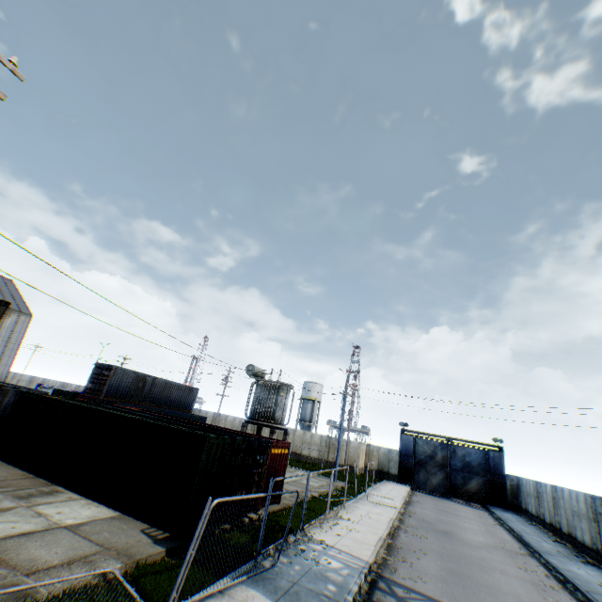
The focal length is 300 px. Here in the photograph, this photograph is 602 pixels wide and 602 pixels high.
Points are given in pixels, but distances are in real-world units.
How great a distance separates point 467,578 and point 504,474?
28225mm

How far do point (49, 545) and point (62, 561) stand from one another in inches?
38.2

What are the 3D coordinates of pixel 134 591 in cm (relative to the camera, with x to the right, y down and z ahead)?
(-357, 620, 643)

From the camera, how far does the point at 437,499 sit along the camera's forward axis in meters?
30.7

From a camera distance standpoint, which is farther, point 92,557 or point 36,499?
point 36,499

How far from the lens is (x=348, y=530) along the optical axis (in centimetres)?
1384

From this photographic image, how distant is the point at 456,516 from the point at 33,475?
89.3ft

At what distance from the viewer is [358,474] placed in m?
35.2

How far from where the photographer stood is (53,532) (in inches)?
327

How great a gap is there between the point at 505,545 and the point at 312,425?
41.5 meters

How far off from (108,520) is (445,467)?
120ft

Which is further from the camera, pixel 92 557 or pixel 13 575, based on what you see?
pixel 92 557

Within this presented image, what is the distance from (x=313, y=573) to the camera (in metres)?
8.98

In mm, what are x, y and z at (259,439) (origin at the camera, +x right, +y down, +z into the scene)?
(-1953, 6475, 14047)

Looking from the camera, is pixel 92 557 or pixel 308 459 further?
pixel 308 459

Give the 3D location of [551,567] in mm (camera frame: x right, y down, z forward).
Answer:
(12421, 13213, 14914)

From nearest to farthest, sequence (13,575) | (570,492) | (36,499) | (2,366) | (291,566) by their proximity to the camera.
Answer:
(13,575), (291,566), (36,499), (570,492), (2,366)

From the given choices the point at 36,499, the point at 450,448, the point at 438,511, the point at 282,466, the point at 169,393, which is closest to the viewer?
the point at 36,499

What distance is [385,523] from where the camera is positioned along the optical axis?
53.4 feet

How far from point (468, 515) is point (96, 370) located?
34933mm

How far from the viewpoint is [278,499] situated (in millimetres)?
16000

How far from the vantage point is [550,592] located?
1180 centimetres

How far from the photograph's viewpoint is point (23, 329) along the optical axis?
41.2 meters
